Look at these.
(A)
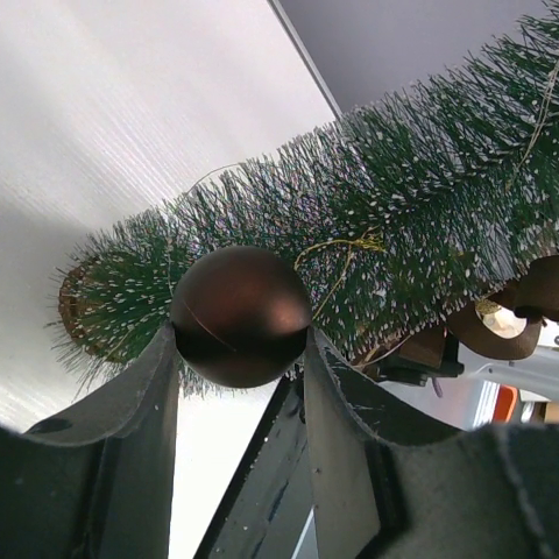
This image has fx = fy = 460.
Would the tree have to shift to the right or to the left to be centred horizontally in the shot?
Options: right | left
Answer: left
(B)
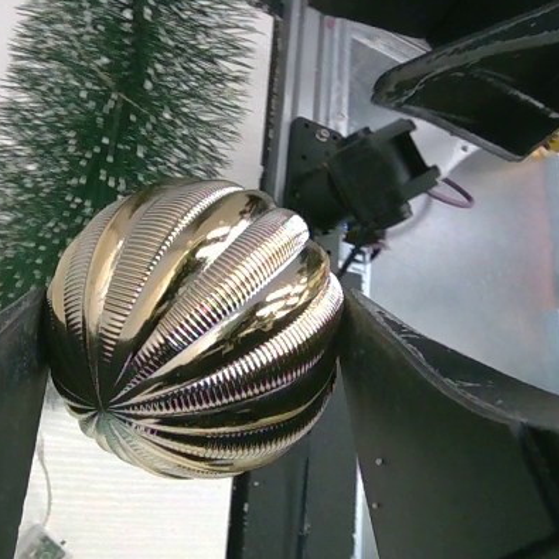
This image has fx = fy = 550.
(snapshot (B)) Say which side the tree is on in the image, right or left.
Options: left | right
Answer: left
